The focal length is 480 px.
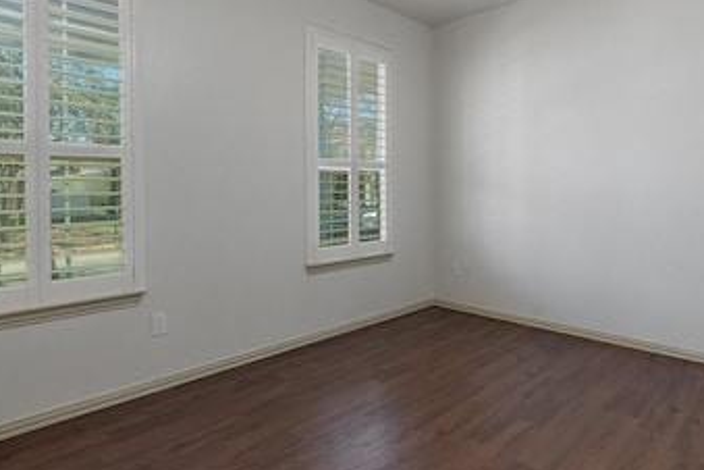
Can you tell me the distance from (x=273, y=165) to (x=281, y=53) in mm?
813

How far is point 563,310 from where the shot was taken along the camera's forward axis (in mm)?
3820

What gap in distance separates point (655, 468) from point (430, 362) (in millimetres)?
1470

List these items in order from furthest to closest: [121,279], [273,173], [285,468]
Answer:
[273,173]
[121,279]
[285,468]

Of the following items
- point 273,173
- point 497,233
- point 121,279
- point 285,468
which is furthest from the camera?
point 497,233

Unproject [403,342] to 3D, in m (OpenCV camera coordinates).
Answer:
(0.43, 0.80, 3.74)

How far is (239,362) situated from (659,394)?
256 cm

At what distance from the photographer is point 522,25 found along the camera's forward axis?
3854 mm

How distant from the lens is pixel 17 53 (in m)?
2.34

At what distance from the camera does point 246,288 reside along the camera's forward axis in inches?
132

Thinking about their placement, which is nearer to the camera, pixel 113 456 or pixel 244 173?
pixel 113 456

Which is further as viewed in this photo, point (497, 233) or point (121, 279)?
point (497, 233)

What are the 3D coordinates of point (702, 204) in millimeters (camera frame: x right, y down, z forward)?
(2358, -211, 3029)

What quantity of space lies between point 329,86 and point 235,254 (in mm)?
1521

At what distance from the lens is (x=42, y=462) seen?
7.46 feet

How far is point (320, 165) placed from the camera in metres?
3.75

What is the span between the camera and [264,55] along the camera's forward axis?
3294 millimetres

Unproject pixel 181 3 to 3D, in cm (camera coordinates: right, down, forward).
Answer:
(-102, -142, 288)

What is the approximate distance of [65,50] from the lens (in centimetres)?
248

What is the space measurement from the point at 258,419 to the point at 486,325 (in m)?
2.23

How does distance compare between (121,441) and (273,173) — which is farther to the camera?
(273,173)

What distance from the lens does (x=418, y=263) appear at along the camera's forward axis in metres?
4.64
